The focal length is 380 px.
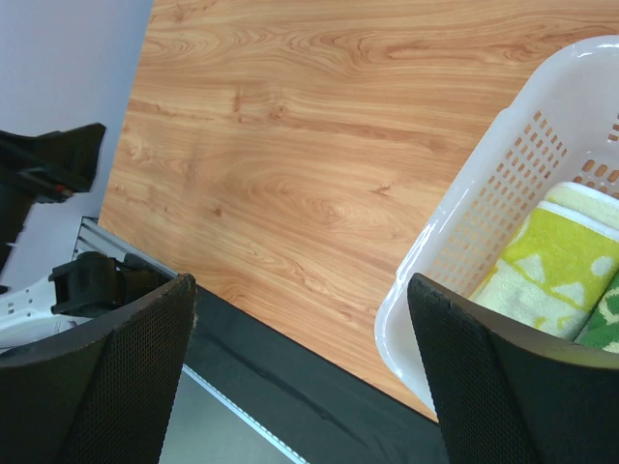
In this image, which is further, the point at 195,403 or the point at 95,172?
the point at 195,403

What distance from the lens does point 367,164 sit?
427mm

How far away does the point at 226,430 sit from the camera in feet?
1.649

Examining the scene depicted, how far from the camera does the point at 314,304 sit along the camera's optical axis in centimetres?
45.0

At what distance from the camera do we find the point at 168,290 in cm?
12.1

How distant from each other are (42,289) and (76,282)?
5.4 cm

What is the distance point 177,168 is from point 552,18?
53.8 cm

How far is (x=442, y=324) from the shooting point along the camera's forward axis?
11.2 cm

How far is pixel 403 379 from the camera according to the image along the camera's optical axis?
27.5cm

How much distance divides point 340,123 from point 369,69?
70 mm

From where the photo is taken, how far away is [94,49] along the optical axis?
0.717 metres

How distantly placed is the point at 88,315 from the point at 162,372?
1.605 feet

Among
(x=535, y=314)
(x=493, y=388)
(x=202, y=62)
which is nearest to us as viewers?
(x=493, y=388)

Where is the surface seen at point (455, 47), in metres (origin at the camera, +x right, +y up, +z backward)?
(0.154, 0.188, -0.382)

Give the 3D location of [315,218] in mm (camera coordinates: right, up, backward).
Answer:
(13, 14, -461)

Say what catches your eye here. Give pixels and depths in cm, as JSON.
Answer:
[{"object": "basket wall", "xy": [465, 241], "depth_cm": 29.0}, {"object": "yellow towel", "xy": [556, 266], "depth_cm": 25.8}, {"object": "green towel", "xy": [604, 327], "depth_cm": 25.1}]

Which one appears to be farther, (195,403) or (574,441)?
(195,403)

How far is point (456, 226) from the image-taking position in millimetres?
274
